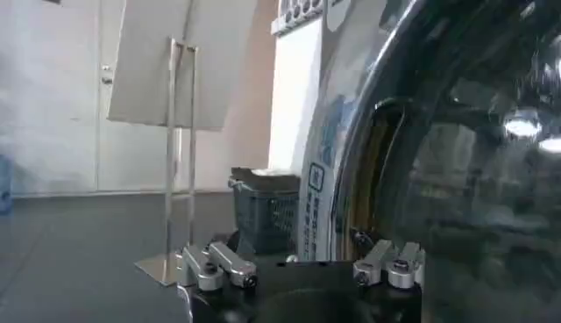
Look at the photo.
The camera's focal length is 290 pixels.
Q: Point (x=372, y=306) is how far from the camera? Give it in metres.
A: 0.121
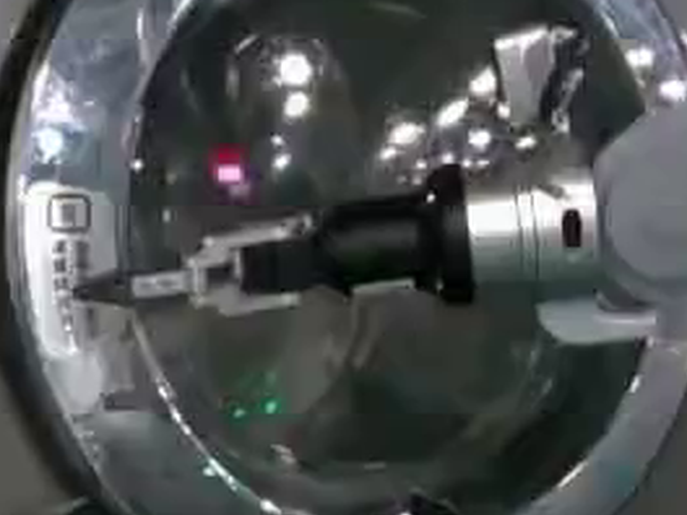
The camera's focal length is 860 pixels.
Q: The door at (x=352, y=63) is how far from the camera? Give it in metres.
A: 0.629
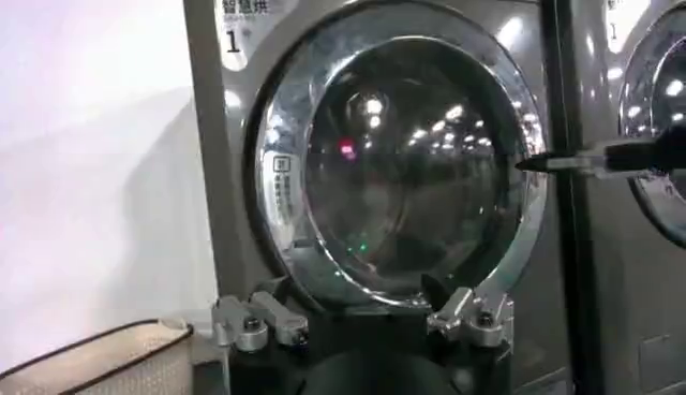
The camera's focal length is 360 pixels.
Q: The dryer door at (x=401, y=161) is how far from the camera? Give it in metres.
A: 0.613
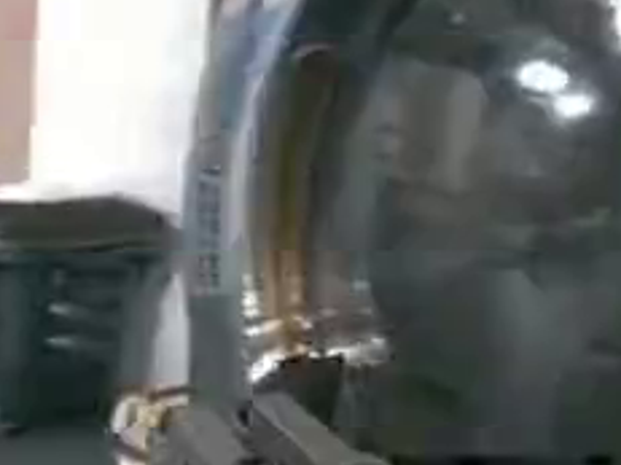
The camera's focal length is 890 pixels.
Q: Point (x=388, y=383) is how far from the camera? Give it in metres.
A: 0.516
